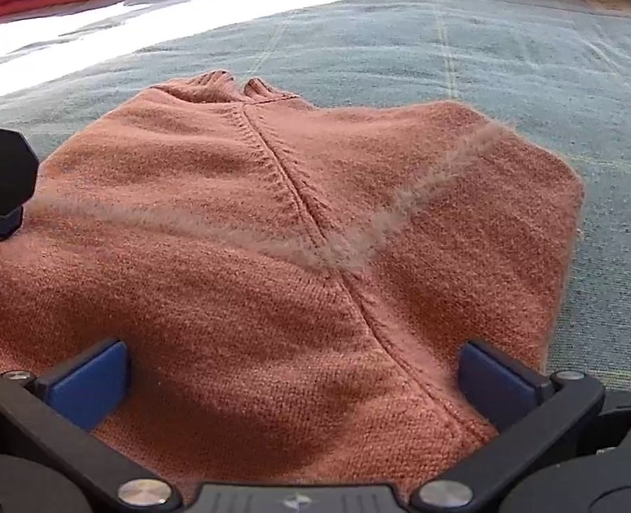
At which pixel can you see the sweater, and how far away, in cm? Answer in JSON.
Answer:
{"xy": [246, 278], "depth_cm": 15.3}

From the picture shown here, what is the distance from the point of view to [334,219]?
17.4cm

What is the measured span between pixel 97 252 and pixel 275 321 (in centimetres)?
6.8

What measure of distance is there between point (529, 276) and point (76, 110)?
365mm

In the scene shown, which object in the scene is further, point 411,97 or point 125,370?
point 411,97

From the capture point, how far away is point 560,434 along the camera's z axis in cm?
7.1

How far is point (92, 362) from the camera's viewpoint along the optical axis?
115mm

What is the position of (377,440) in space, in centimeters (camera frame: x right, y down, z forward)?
(1.6, 4.6, 12.1)

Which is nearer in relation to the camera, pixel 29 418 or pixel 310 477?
pixel 29 418

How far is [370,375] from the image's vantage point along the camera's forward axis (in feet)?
0.438

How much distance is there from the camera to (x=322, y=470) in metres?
0.121

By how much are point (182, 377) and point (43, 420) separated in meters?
0.065

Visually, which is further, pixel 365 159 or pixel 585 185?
pixel 585 185

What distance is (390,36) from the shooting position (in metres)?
0.427

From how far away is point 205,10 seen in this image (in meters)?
0.566

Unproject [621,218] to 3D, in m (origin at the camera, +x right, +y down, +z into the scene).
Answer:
(0.161, -0.018, 0.234)

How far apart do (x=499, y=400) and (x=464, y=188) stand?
3.75 inches

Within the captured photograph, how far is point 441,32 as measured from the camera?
43.0cm
